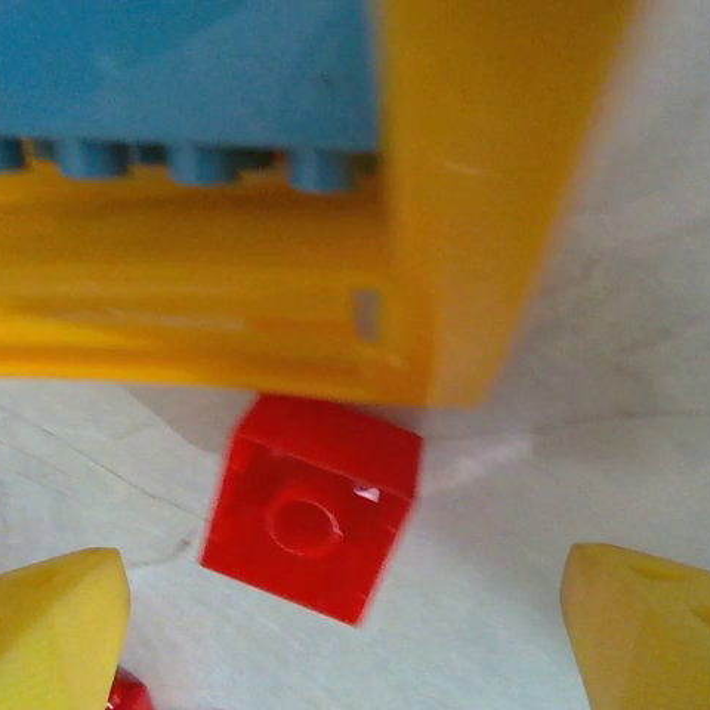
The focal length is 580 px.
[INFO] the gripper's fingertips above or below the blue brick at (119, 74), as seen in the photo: below
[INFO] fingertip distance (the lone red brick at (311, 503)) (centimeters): 1.3
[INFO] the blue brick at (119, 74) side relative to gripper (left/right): left
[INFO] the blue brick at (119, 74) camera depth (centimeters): 6.6
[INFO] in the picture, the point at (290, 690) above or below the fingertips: below
